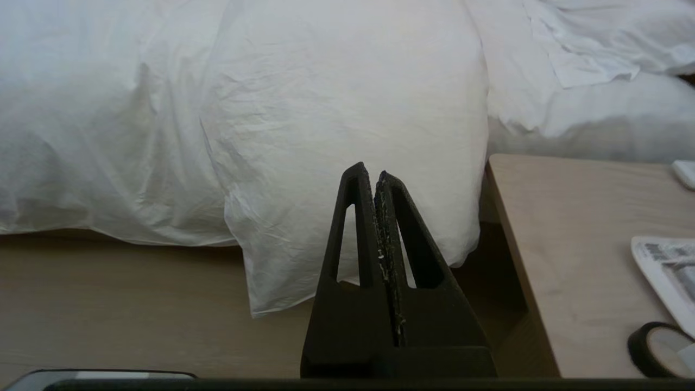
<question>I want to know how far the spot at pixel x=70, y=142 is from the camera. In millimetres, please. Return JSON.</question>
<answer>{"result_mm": 562}</answer>
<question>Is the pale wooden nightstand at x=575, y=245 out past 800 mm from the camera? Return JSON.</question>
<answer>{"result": false}</answer>
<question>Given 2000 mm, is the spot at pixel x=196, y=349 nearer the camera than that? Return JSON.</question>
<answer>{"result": true}</answer>
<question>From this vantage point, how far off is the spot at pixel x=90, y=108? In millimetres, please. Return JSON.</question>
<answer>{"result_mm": 544}</answer>
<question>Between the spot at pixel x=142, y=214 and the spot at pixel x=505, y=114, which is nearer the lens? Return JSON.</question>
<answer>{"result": "spot at pixel x=505, y=114"}</answer>
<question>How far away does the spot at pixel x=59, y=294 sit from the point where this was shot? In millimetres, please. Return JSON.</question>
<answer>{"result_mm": 867}</answer>
